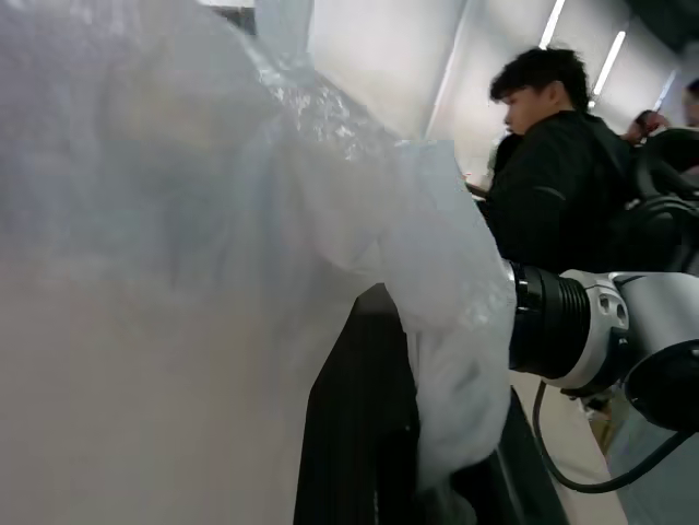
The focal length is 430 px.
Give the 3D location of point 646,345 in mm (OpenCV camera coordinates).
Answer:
(151, 43, 218)

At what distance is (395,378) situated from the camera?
0.064 m

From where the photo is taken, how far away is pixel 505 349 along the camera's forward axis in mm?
66

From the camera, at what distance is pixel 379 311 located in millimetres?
71

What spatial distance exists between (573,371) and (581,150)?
86.5 cm

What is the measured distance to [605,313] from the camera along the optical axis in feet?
0.719

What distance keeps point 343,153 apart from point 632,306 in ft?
0.687

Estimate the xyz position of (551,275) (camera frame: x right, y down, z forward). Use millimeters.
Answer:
(106, 7, 228)

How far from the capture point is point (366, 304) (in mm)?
73

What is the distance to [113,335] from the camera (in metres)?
0.198

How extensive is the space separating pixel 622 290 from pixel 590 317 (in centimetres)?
3.8

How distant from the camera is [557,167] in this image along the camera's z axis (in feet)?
3.026

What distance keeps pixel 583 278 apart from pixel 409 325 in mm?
209

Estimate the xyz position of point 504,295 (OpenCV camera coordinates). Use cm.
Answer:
(2.6, 0.6, 7.3)

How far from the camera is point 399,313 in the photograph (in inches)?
2.75

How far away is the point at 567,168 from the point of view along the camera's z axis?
0.920m
